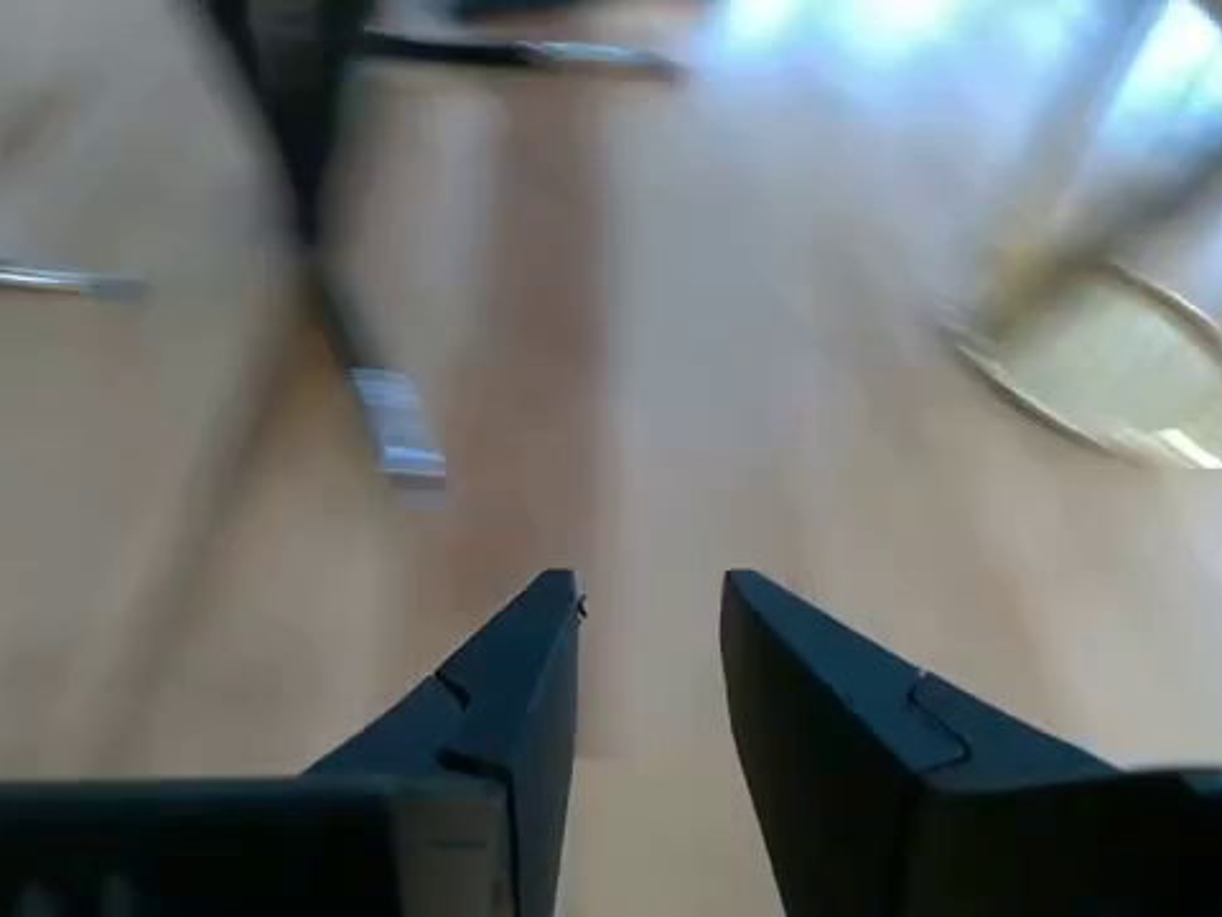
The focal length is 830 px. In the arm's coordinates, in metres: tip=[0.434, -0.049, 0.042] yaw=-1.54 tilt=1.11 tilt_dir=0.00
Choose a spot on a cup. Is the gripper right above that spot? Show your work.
Cup: at (1108, 360)
Going straight down, the gripper lands at: (626, 765)
Gap right in the image: about 0.116 m
Gap up in the image: about 0.092 m
Image right, in the arm's axes = (cos(yaw), sin(yaw)) = (cos(-1.54), sin(-1.54)) = (0.031, -1.000)
Image up, in the arm's axes = (-sin(yaw), cos(yaw)) = (1.000, 0.031)
Move = gap right * image right + gap up * image up = 0.116 * (0.031, -1.000) + 0.092 * (1.000, 0.031) = (0.096, -0.113) m
Goal = tip + move = (0.434, -0.049) + (0.096, -0.113) = (0.530, -0.162) m
Length of the move = sqrt(0.096^2 + (-0.113)^2) = 0.148 m
Lined up (within 0.02 m)? 0.148 >= 0.02, so no
